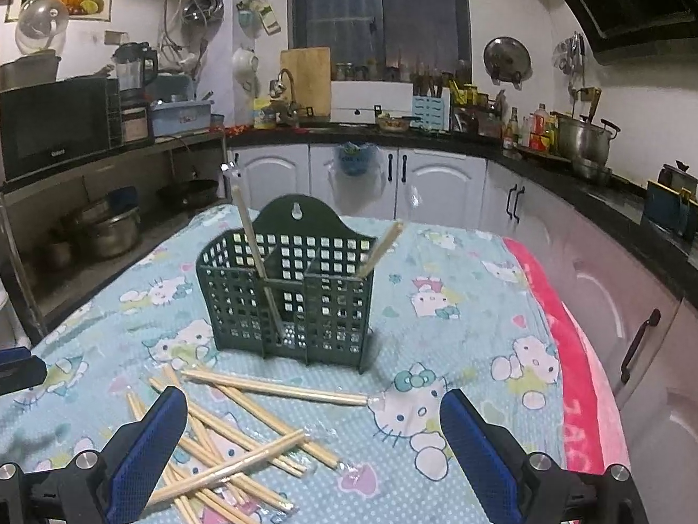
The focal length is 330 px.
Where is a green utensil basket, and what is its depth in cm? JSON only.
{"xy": [338, 310], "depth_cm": 30.8}
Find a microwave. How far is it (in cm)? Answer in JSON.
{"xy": [72, 132], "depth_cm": 66.0}
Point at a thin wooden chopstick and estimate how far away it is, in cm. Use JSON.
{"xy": [196, 375], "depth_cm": 32.3}
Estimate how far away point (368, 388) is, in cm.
31.5
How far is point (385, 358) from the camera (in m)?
0.350
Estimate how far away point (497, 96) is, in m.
1.382
